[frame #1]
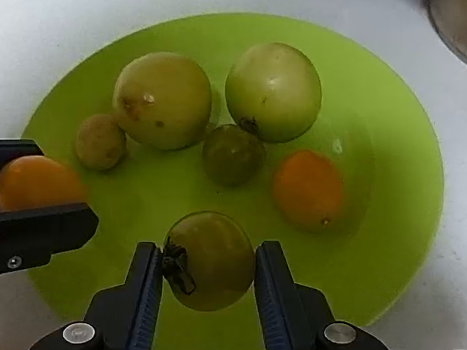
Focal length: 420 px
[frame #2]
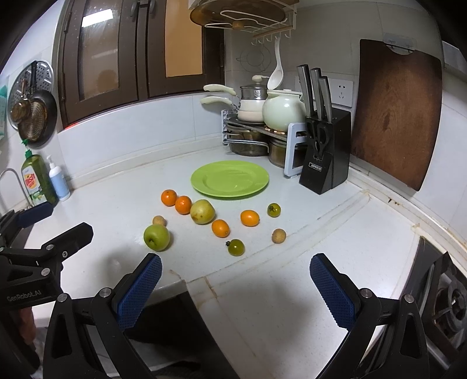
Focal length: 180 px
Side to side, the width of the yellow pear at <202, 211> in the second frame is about 4.8cm.
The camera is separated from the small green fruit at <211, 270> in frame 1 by 10.9cm.
